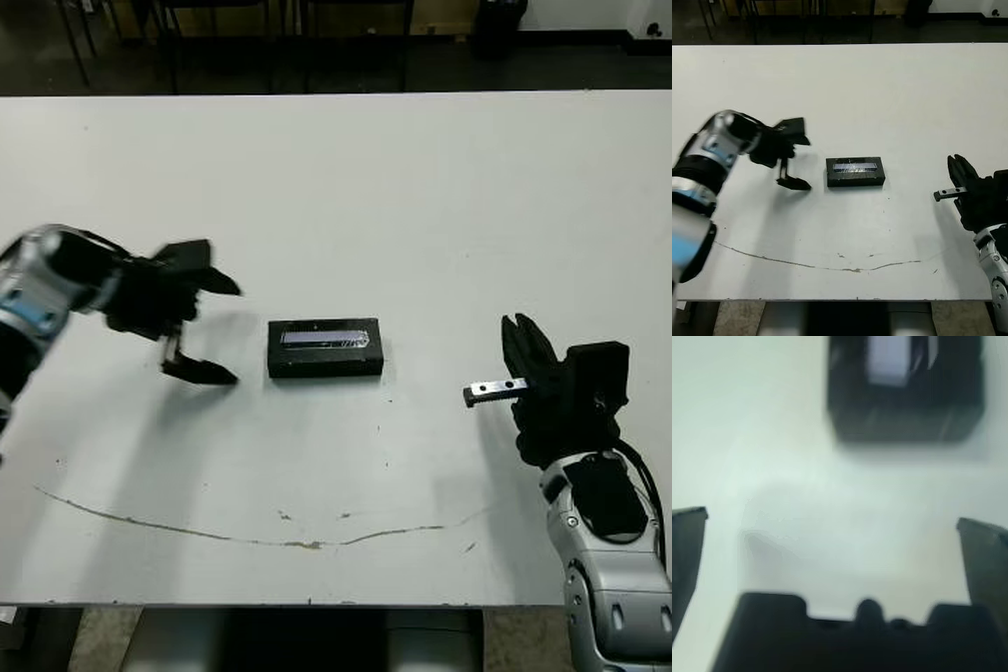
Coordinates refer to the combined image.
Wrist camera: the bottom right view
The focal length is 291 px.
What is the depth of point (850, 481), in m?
0.137
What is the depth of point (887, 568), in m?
0.133
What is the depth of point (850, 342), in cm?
11.9
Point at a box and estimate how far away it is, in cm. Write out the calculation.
Position in the image: (903, 406)
Endpoints: (828, 376), (983, 376)
Size in pixels = 983 - 828 = 155 px
True size ≈ 6.1 cm
Distance = focal length * true size / size in pixels = 291 * 6.1 / 155 = 11.5 cm
